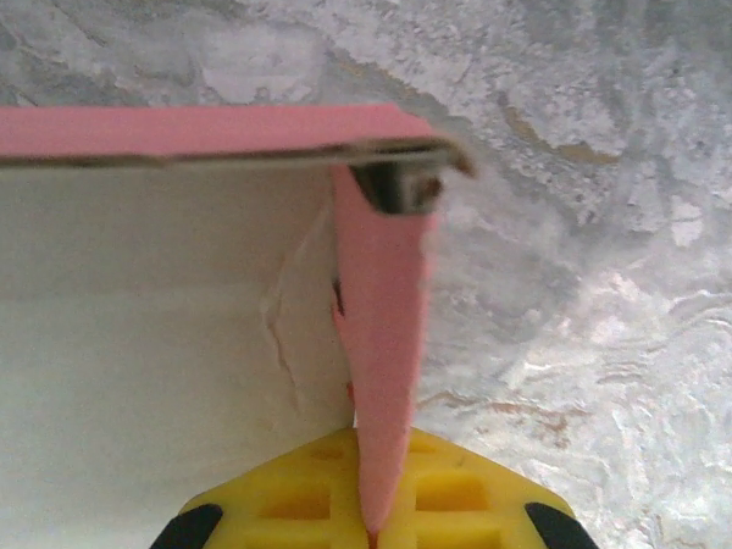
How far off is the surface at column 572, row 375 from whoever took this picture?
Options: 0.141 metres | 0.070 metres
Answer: 0.141 metres
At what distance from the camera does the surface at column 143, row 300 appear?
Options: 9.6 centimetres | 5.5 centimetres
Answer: 9.6 centimetres
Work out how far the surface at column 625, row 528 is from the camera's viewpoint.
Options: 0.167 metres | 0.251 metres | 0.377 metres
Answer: 0.167 metres
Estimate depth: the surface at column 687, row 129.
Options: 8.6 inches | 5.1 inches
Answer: 5.1 inches
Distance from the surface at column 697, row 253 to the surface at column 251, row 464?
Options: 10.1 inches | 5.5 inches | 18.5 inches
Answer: 5.5 inches
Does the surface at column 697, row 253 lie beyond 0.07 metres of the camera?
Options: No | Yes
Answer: Yes
